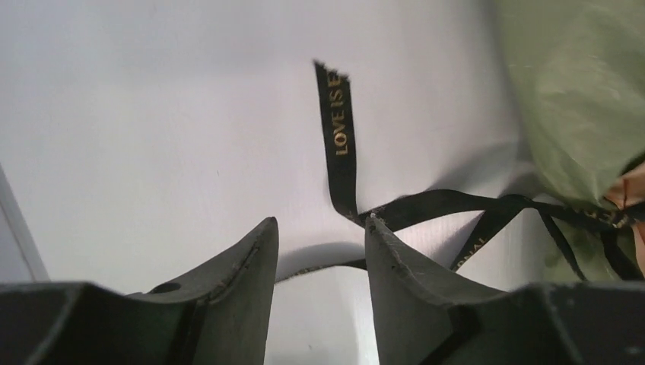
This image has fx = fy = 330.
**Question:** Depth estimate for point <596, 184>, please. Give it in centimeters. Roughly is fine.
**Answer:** 20 cm

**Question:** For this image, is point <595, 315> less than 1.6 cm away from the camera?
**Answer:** no

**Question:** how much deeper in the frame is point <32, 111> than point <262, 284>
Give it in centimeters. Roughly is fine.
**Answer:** 15 cm

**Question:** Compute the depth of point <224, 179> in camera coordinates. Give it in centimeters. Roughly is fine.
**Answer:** 27 cm

